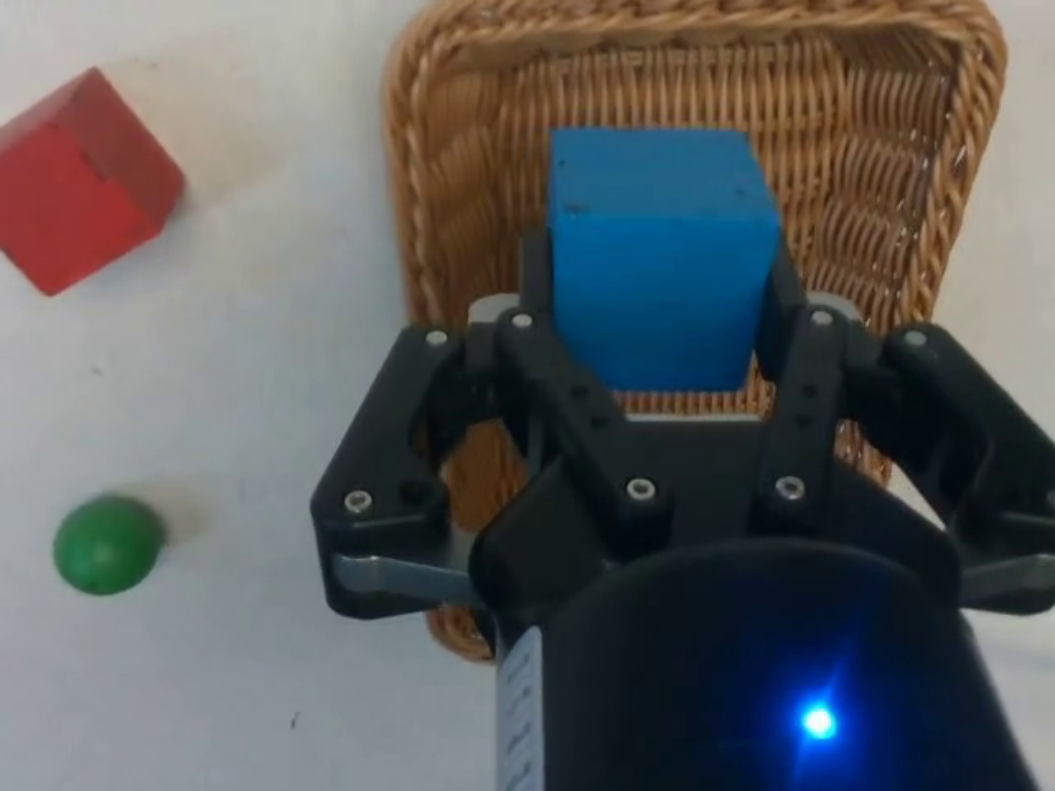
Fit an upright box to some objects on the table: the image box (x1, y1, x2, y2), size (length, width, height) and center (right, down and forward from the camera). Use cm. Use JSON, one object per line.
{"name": "green ball", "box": [53, 496, 165, 595], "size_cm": [4.1, 3.0, 4.2], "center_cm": [-18.6, 6.1, 45.3]}

